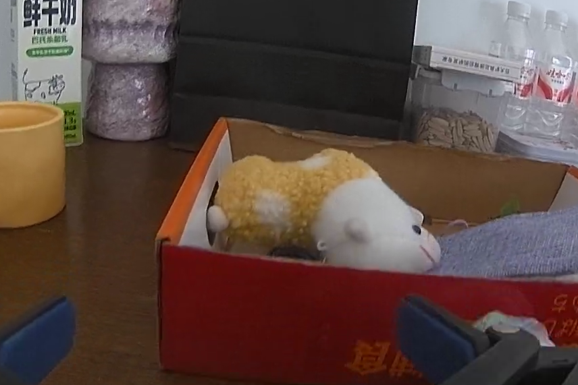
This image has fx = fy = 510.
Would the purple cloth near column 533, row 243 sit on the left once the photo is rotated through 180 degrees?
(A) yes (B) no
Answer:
A
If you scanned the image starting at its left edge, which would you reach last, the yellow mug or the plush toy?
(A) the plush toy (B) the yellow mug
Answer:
A
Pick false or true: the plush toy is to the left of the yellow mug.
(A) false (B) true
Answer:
A
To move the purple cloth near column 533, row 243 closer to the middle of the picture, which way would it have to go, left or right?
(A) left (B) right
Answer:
A
